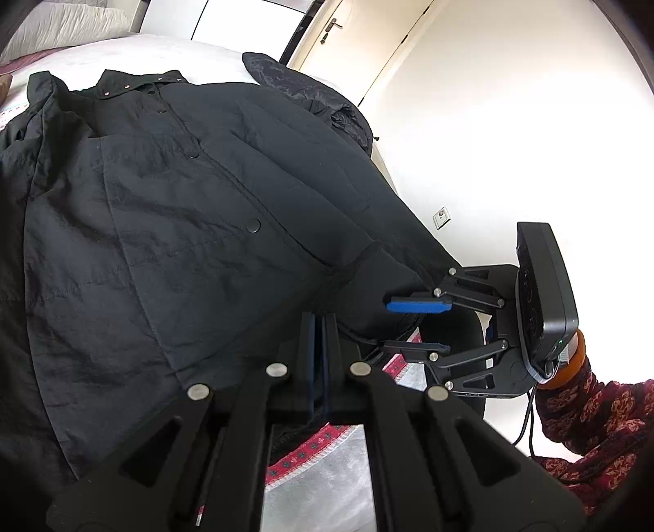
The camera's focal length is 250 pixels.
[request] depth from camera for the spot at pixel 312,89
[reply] 68 centimetres
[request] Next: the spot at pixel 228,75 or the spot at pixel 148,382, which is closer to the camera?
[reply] The spot at pixel 148,382
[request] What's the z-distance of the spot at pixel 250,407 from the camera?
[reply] 6 centimetres
